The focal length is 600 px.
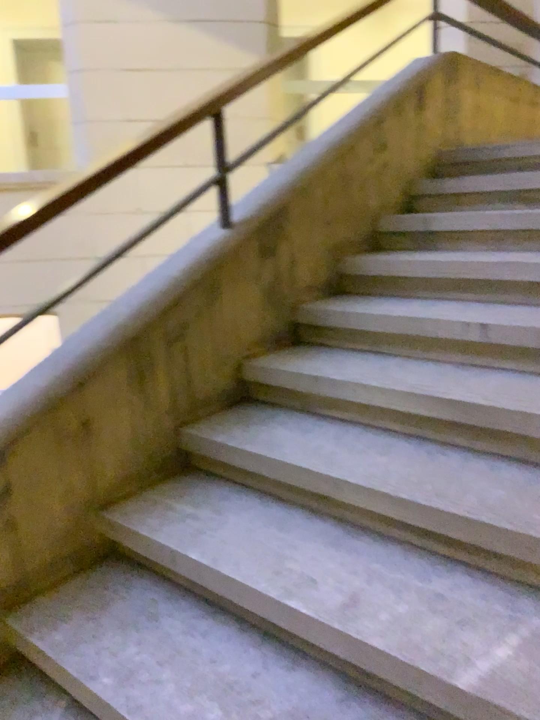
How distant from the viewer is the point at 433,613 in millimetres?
1246

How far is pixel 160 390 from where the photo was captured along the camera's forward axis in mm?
1952

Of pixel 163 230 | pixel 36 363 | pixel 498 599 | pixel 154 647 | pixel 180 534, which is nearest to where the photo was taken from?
pixel 498 599

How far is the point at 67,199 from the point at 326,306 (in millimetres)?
1005

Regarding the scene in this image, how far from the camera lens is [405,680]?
1.17 m

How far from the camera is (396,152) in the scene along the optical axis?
2.98 m

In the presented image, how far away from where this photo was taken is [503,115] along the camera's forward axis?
3.91m

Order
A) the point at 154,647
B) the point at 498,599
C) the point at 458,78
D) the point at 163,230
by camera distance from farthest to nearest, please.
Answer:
the point at 458,78
the point at 163,230
the point at 154,647
the point at 498,599

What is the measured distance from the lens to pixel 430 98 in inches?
127

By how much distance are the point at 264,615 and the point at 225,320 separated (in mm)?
1052

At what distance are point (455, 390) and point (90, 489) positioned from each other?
1098 millimetres

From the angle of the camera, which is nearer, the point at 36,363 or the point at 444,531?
the point at 444,531

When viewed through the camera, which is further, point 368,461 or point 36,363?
point 36,363

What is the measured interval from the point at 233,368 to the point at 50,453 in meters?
0.74

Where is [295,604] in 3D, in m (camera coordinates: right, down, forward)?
(0.06, 0.54, 1.30)

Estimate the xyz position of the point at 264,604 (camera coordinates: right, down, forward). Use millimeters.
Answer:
(-10, 569, 1360)

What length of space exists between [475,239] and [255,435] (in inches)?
53.6

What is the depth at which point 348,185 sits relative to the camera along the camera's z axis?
2.67 meters

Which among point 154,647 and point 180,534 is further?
point 180,534

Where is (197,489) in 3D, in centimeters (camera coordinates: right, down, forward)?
(-22, 42, 184)

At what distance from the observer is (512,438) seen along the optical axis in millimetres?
1638

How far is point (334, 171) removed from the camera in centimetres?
258

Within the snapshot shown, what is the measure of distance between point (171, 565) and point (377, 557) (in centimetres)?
52
